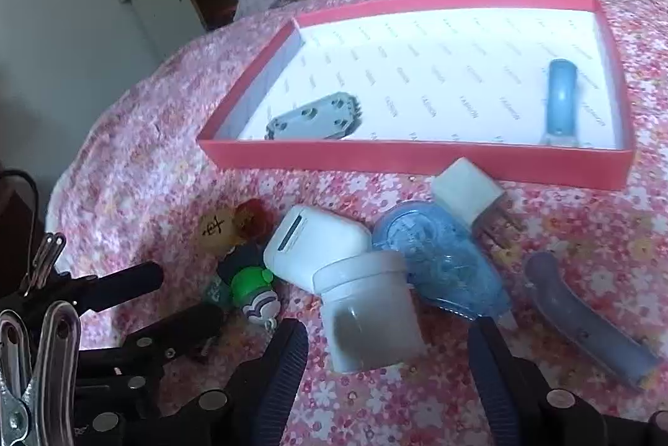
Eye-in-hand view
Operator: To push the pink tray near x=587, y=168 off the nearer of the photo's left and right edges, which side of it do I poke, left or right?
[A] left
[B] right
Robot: A
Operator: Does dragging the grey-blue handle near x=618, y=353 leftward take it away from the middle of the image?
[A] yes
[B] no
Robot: B
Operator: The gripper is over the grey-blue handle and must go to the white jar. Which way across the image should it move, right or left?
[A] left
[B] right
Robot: A
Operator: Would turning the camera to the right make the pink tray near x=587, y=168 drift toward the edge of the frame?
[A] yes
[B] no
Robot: B
